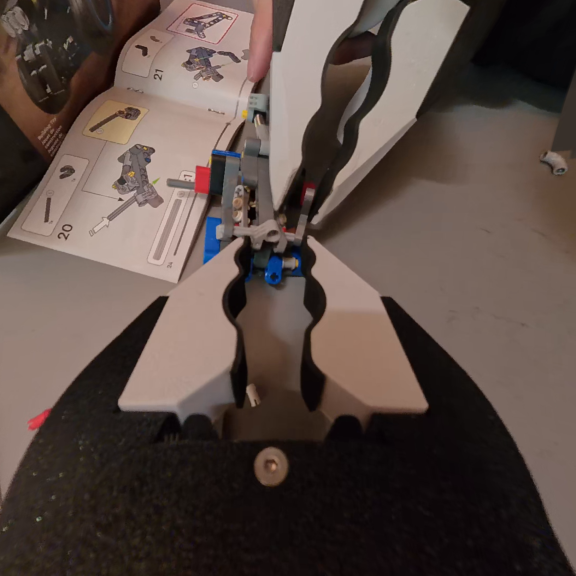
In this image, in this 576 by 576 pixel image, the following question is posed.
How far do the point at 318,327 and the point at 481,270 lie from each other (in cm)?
15.6

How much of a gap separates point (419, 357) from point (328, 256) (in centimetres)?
5.3

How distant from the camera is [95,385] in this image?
0.067m

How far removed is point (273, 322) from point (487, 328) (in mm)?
127

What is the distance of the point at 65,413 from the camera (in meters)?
0.061

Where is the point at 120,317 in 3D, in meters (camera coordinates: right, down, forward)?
(-0.091, 0.015, 0.151)

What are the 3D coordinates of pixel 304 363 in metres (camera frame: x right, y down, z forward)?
(0.004, 0.020, 0.078)

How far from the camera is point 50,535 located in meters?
0.043

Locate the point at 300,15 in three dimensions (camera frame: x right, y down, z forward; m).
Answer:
(0.005, -0.103, 0.101)

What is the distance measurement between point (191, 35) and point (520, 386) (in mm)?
339

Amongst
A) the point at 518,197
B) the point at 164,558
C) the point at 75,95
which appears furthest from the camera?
the point at 518,197

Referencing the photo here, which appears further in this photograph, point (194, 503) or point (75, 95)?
point (75, 95)

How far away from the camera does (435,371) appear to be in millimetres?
75

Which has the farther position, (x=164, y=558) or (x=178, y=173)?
(x=178, y=173)

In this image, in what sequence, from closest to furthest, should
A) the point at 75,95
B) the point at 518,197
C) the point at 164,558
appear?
the point at 164,558 < the point at 75,95 < the point at 518,197

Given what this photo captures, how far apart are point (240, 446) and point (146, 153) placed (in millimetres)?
188

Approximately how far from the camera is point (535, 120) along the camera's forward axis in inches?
9.60

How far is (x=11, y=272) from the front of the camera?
150mm

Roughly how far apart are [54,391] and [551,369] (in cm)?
26.4

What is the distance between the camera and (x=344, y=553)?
44 millimetres

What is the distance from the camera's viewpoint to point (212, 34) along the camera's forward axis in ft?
0.743

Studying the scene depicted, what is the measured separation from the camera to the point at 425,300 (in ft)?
0.580

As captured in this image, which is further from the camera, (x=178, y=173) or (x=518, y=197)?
(x=518, y=197)
